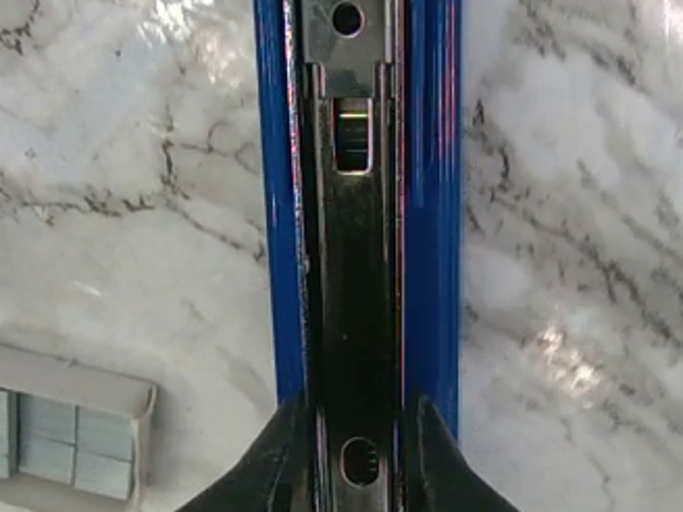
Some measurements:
Operator: What's the z-distance of the point at (363, 94) from the camera? (Unit: centimeters) No need to be exact. Just the number.
Robot: 12
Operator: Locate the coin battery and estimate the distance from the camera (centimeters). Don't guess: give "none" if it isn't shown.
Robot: none
Operator: For this image, determine the depth of the point at (429, 217). (Unit: centimeters) No need to be exact. Just the number.
Robot: 14
Operator: Where in the image can you see the small dark blue mini stapler? Don't guess: give "none" if it isn't shown.
Robot: (350, 182)
